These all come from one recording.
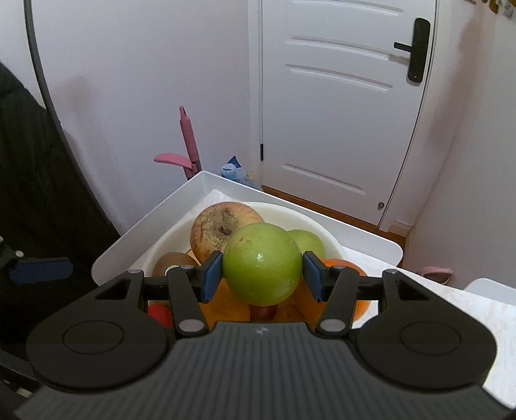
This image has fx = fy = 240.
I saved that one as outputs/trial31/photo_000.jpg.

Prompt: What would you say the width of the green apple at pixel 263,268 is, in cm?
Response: around 4.3 centimetres

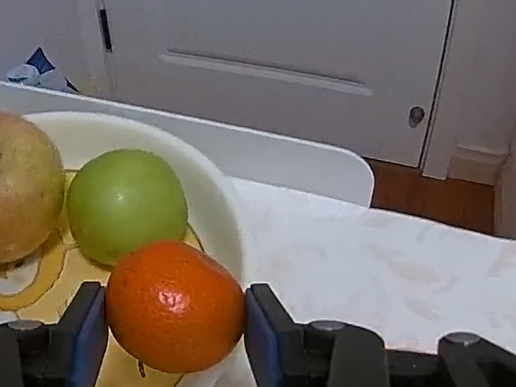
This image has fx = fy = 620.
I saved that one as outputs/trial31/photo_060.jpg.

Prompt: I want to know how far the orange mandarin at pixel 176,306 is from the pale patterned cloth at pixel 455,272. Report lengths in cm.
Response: around 19.5 centimetres

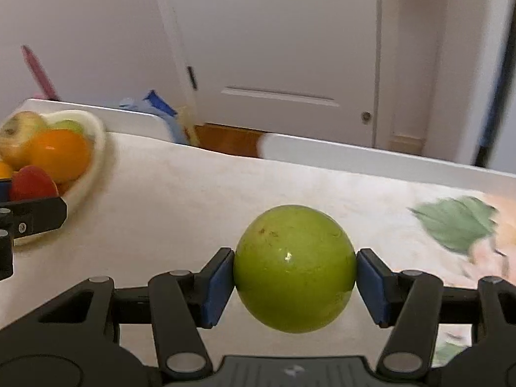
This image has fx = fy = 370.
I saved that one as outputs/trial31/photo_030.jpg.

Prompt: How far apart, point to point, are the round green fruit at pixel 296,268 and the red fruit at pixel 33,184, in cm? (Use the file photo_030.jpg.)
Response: around 15.6 centimetres

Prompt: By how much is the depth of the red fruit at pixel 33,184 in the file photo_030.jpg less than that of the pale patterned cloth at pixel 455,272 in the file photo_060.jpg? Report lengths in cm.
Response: 10.1 centimetres

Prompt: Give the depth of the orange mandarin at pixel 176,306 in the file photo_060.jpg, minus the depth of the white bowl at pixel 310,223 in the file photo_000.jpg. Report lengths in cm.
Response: -11.9 centimetres

